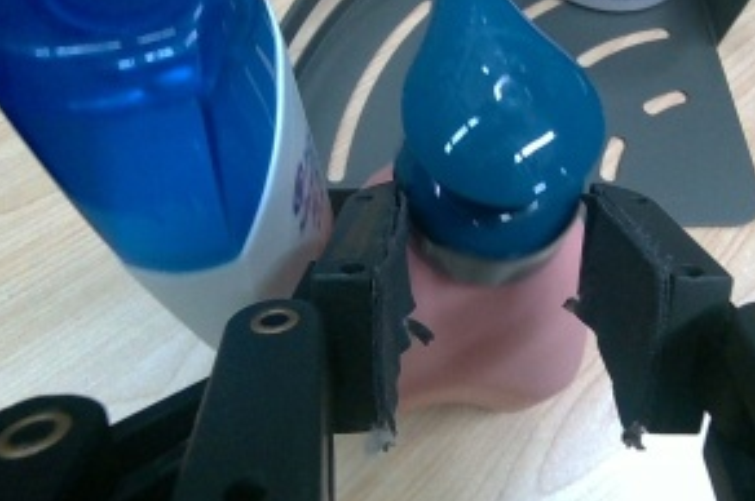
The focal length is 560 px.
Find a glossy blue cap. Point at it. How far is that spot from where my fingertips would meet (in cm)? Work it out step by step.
Where the fingertips would meet: pixel (492, 249), depth ≈ 11.4 cm
Glossy blue cap: pixel (502, 117), depth ≈ 8.5 cm
Forward = object depth − fingertip depth = 8.5 − 11.4 = -2.9 cm
Right of the fingertips ≈ -0.1 cm
Down from the fingertips ≈ -2.2 cm
Straight-line distance = √(forward² + right² + down²) = √((-2.9)² + (-0.1)² + (-2.2)²) = 3.6 cm
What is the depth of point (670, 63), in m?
0.285
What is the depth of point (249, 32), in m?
0.083
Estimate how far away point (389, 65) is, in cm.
27.5
